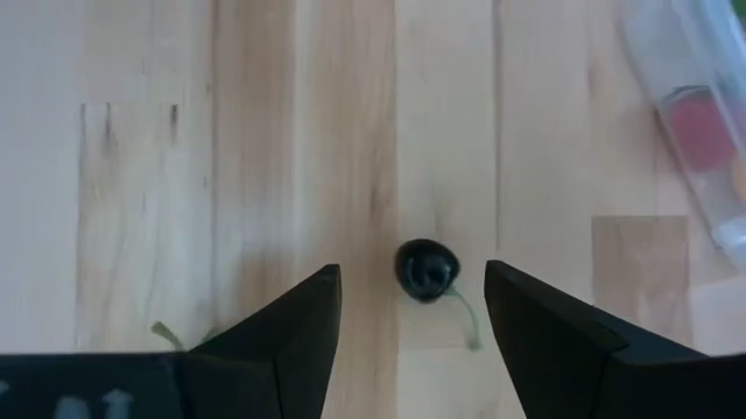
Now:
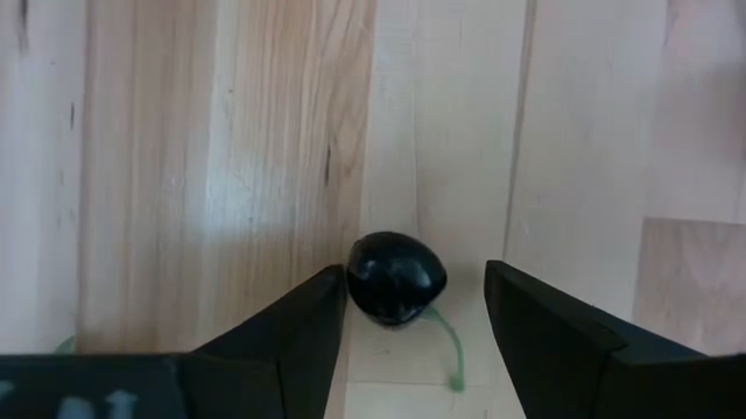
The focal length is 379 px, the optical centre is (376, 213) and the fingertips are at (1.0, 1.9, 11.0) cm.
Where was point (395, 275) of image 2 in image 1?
[427, 267]
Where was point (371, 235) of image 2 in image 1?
[409, 242]
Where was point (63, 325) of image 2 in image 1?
[205, 319]
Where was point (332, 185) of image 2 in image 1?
[377, 211]
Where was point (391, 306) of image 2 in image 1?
[424, 288]
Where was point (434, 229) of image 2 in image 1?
[448, 234]
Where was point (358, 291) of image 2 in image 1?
[403, 279]
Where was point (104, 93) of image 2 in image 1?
[225, 165]
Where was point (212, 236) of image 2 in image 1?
[300, 251]
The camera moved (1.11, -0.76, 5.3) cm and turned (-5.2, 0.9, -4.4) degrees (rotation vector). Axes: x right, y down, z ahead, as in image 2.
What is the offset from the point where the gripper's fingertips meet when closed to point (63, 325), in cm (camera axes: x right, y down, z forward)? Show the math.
Same point in image 1: (205, 319)
Lens distortion: small
With the camera's turn undone = (205, 319) rotated by (5.2, -0.9, 4.4) degrees = (195, 270)
Shift in x = 195 - 63 = 132 px
Pixels from centre = 195 - 376 = -181 px
Depth = (focal length * move right - pixels from centre * move ahead) / shift = (379 * 1.11 - (-181) * 5.3) / 132 = (420.69 - (-959.3)) / 132 = 1379.99 / 132 = 10.5 cm
Right of the camera ≈ -8.8 cm
Down from the camera ≈ 3.2 cm
Offset = (right, down, depth) - fingertips = (-8.8, 3.2, 10.5) - (1.0, 1.9, 11.0) = (-9.8, 1.3, -0.5) cm
Between the fingers? no
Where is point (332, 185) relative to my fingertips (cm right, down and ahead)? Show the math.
Same point in image 1: (377, 211)
Lens distortion: small
With the camera's turn undone = (377, 211) rotated by (5.2, -0.9, 4.4) degrees = (373, 176)
Shift in x = 373 - 332 = 41 px
Pixels from centre = 373 - 376 = -3 px
Depth = (focal length * move right - pixels from centre * move ahead) / shift = (379 * 1.11 - (-3) * 5.3) / 41 = (420.69 - (-15.9)) / 41 = 436.59 / 41 = 10.6 cm
Right of the camera = (x - centre x) * depth / focal length = (332 - 376) * 10.6 / 379 = -1.2 cm
Down from the camera = (y - centre y) * depth / focal length = (185 - 213) * 10.6 / 379 = -0.8 cm
Offset = (right, down, depth) - fingertips = (-1.2, -0.8, 10.6) - (1.0, 1.9, 11.0) = (-2.2, -2.7, -0.4) cm
Between the fingers? no
